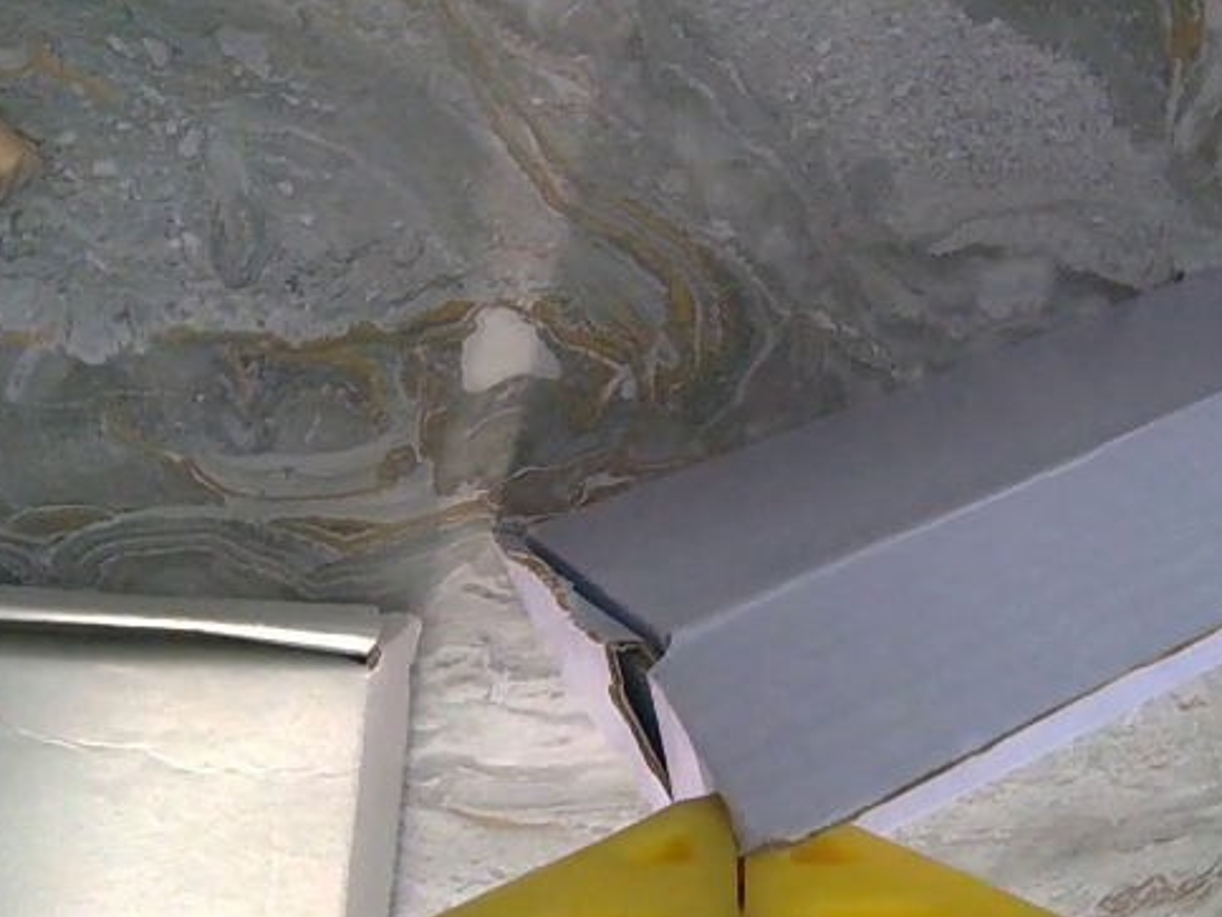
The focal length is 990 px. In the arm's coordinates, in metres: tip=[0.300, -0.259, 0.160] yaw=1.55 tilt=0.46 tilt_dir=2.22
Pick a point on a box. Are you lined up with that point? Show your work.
Box: pixel (925, 660)
Spot straight below the gripper: (505, 540)
Gap right in the picture ≈ 0.020 m
Gap up in the picture ≈ 0.017 m, ignoring height (the point only appears below the landing spot because of the viewpoint)
Picture right, in the arm's axes = (cos(yaw), sin(yaw)) = (cos(1.55), sin(1.55)) = (0.021, 1.000)
Picture up, in the arm's axes = (-sin(yaw), cos(yaw)) = (-1.000, 0.021)
Move = gap right × picture right + gap up × picture up = 0.020 × (0.021, 1.000) + 0.017 × (-1.000, 0.021) = (-0.017, 0.020) m
Goal = tip + move = (0.300, -0.259) + (-0.017, 0.020) = (0.283, -0.239) m
Distance to move = √((-0.017)² + 0.020²) = 0.026 m
Lined up (within 0.02 m)? 0.026 ≥ 0.02, so no
